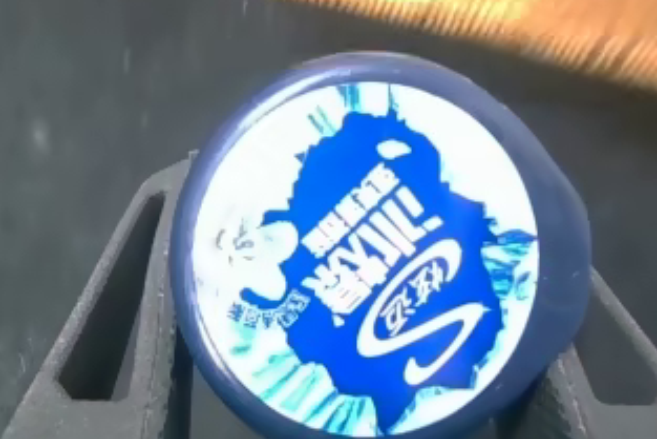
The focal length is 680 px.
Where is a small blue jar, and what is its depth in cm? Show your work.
Location: (380, 253)
Edge pixels: (216, 392), (525, 130)
Span in pixels = √((525 - 216)² + (392 - 130)²) = 405 px
Physical span ≈ 4.8 cm
Distance from the camera = focal length × physical span / span in pixels = 680 × 4.8 / 405 = 8.1 cm
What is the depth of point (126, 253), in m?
0.100
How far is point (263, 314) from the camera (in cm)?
7.9
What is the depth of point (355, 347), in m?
0.078
